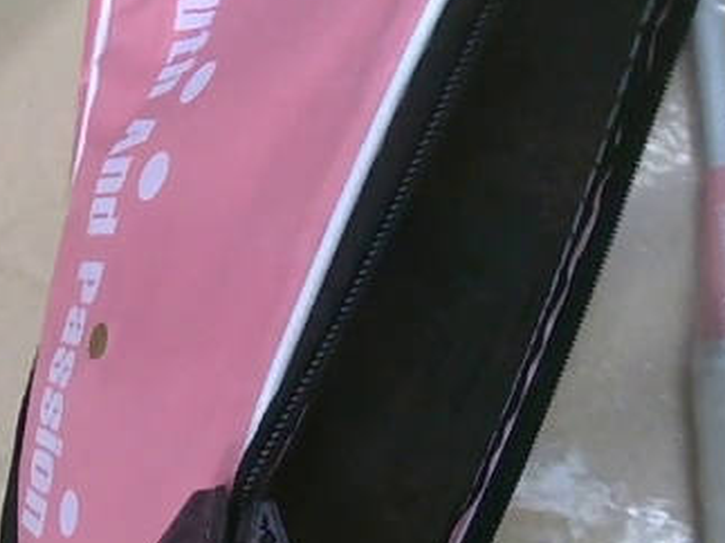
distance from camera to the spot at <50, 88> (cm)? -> Roughly 29.1 centimetres.
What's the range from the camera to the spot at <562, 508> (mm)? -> The spot at <562, 508> sits about 248 millimetres away.
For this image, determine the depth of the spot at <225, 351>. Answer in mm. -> 135 millimetres from the camera.
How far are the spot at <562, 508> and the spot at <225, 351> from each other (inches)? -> Straight line: 5.8 inches.
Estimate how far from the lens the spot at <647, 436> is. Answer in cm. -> Looks like 24.5 centimetres.
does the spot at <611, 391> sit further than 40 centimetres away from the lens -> no
